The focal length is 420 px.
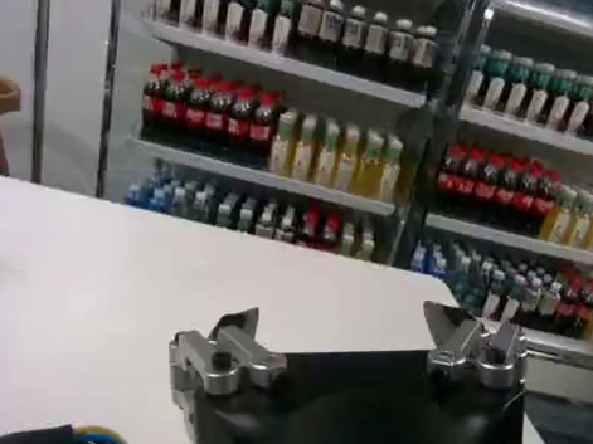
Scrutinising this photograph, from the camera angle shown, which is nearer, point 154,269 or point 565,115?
point 154,269

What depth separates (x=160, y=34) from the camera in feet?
4.262

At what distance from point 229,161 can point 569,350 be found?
135.4 centimetres

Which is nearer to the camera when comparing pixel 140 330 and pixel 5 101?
pixel 140 330

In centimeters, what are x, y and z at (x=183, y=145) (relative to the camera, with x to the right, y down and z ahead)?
(-36.2, -24.7, 138.6)

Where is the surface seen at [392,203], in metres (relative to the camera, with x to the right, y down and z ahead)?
(0.323, -0.063, 1.379)

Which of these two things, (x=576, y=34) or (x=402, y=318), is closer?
(x=402, y=318)

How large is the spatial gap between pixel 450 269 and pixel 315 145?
25.19 inches

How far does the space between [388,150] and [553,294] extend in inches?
31.31

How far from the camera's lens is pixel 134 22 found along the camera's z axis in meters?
1.279

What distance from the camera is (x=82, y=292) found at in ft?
1.435

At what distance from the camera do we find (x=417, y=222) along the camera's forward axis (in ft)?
4.219

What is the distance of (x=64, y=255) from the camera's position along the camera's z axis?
0.497 meters

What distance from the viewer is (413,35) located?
49.25 inches

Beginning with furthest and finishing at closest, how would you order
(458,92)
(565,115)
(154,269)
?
(565,115)
(458,92)
(154,269)

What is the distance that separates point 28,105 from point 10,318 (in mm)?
1959

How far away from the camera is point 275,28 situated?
1.276m

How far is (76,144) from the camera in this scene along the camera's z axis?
2.019 meters

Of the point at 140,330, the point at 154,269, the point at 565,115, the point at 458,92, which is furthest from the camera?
the point at 565,115

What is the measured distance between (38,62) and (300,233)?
56.45 inches

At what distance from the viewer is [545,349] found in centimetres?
139.5

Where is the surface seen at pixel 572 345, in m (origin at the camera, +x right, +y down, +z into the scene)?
(0.999, 0.447, 1.410)

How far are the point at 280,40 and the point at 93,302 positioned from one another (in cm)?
107.9
